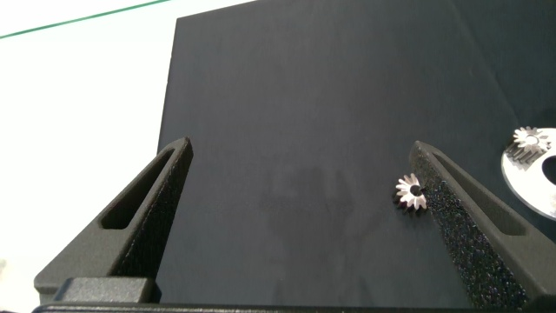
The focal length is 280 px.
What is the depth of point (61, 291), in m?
0.062
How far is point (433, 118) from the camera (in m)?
0.449
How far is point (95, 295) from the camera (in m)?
0.062
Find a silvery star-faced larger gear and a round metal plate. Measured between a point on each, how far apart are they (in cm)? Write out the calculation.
Silvery star-faced larger gear: pixel (410, 192), depth: about 37.0 cm
Round metal plate: pixel (527, 182), depth: about 37.4 cm
Difference in the image plane: about 16.1 cm
Depth difference = 37.4 - 37.0 = 0.4 cm
Distance = sqrt(difference in the image plane^2 + depth difference^2) = sqrt(16.1^2 + 0.4^2) = 16.1 cm
